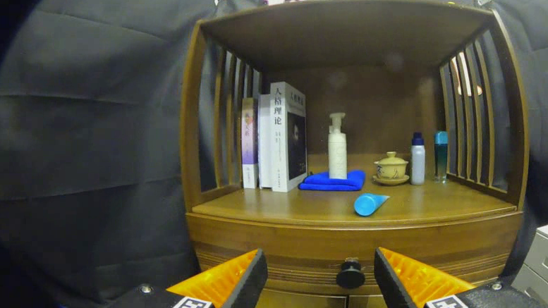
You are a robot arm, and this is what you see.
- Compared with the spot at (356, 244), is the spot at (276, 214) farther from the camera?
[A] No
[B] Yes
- [B] Yes
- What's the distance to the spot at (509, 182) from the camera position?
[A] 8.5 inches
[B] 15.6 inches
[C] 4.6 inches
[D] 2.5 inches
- [A] 8.5 inches
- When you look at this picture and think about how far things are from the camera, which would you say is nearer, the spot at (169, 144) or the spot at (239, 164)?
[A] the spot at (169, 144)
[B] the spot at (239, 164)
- [B] the spot at (239, 164)
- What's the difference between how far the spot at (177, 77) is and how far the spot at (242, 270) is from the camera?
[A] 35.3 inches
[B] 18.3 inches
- [A] 35.3 inches
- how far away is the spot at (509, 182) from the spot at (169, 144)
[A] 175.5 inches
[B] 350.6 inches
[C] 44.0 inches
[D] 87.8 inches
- [C] 44.0 inches
